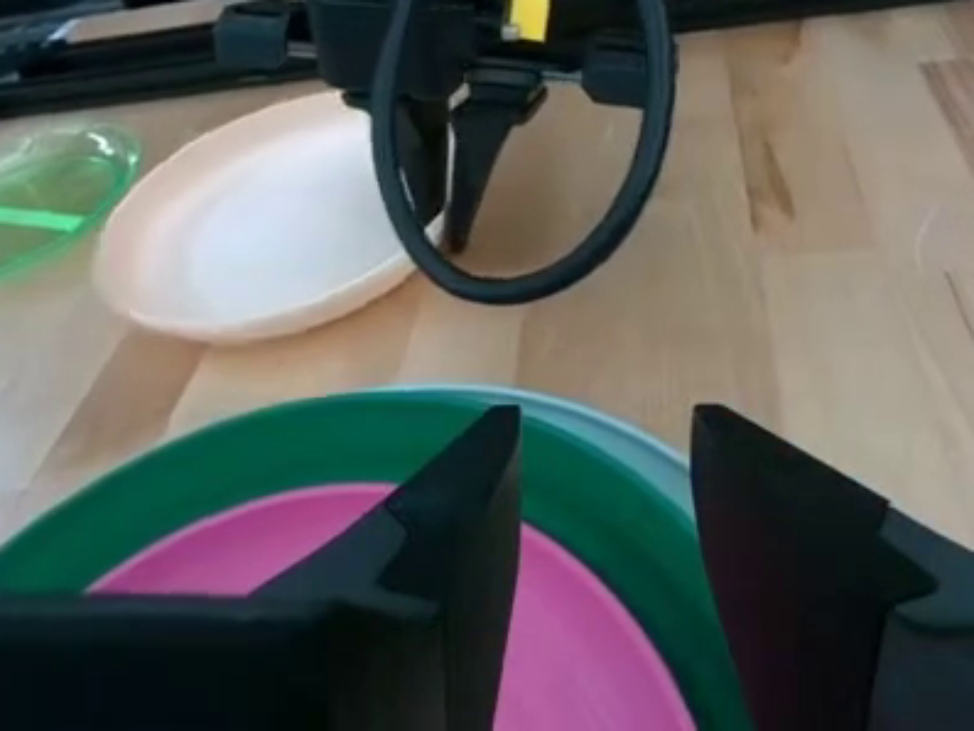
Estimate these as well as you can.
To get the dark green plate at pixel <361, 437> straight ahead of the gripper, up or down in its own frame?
The gripper should go down.
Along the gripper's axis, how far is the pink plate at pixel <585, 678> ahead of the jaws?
That'd be 5.1 cm.
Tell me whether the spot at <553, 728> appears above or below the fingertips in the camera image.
In the camera image, the spot at <553, 728> is below the fingertips.
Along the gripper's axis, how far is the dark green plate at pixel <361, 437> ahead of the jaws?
That'd be 12.4 cm.
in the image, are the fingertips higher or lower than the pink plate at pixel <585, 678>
The fingertips are higher in the image.
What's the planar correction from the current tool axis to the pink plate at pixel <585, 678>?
It's 0.3 cm right and 9.5 cm down in the gripper's frame.
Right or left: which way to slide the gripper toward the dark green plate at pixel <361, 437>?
Confirmed: left.
